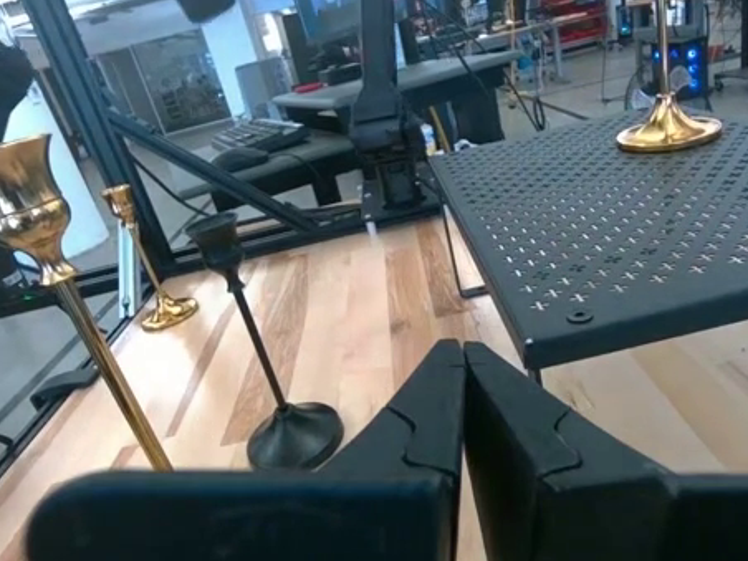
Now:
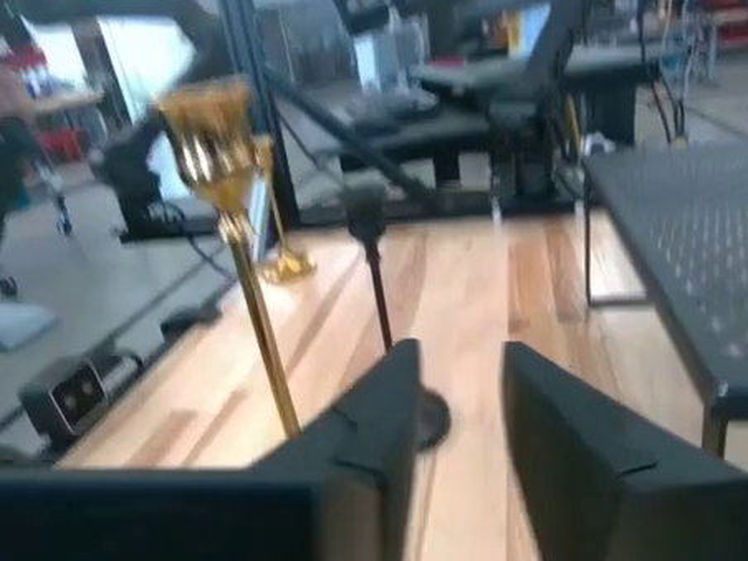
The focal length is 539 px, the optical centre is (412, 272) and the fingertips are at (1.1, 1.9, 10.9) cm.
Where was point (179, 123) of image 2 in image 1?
out of view
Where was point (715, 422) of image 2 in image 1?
[530, 372]
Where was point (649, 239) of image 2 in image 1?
[479, 227]
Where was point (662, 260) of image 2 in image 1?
[489, 244]
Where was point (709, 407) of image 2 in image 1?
[523, 362]
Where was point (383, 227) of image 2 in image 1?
[246, 255]
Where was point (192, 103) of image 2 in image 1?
out of view
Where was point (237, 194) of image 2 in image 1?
[54, 240]
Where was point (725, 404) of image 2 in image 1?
[531, 355]
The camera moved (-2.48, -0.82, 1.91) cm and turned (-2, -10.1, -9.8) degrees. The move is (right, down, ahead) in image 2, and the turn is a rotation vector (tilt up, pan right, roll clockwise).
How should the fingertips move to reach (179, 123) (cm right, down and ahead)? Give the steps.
Same point in image 1: out of view, so can't triangulate
Depth by eye: about 15.1 cm
Right of the camera = (x - centre x) * depth / focal length = (179 - 412) * 15.1 / 539 = -6.5 cm
Down from the camera = (y - centre y) * depth / focal length = (123 - 272) * 15.1 / 539 = -4.2 cm
From the fingertips = (right, down, depth) - fingertips = (-6.5, -4.2, 15.1) - (1.1, 1.9, 10.9) = (-7.6, -6.1, 4.2) cm
Between the fingers? no
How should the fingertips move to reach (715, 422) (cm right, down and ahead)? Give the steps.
Same point in image 1: (530, 372)
Lens distortion: small
Corrected for the turn = (530, 372) rotated by (2, 10.1, 9.8) degrees = (614, 385)
Disparity in x = 614 - 715 = -101 px
Pixels from centre = 614 - 412 = 202 px
Depth = (focal length * move right - pixels from centre * move ahead) / disparity = (539 * (-2.48) - 202 * 1.91) / (-101) = (-1336.72 - 385.82) / (-101) = -1722.54 / (-101) = 17.1 cm
Right of the camera = (x - centre x) * depth / focal length = (715 - 412) * 17.1 / 539 = 9.6 cm
Down from the camera = (y - centre y) * depth / focal length = (422 - 272) * 17.1 / 539 = 4.8 cm
From the fingertips = (right, down, depth) - fingertips = (9.6, 4.8, 17.1) - (1.1, 1.9, 10.9) = (8.5, 2.9, 6.2) cm
Between the fingers? no
